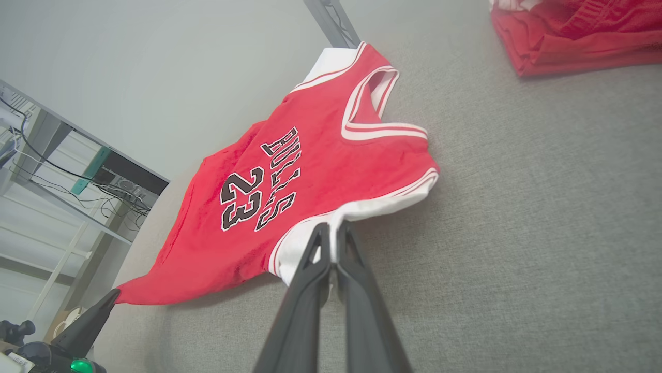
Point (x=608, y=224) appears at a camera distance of 4.9 inches.
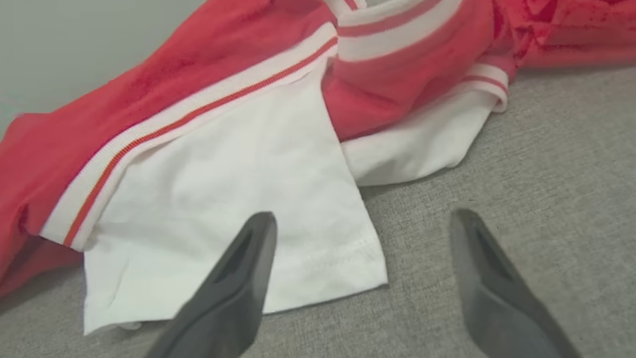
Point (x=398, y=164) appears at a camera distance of 6.1 inches.
